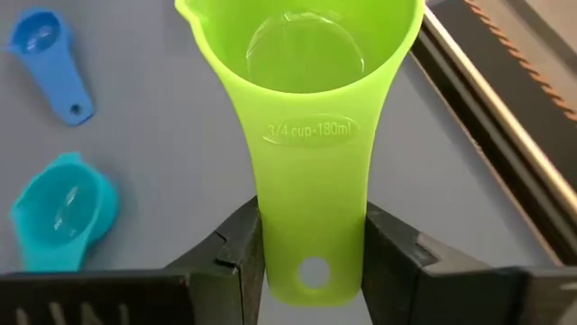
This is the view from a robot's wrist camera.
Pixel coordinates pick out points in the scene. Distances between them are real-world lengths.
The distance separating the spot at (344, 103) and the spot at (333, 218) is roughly 3.5 centimeters.
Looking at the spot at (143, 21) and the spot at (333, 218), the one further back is the spot at (143, 21).
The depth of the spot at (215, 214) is 24.7 centimeters.
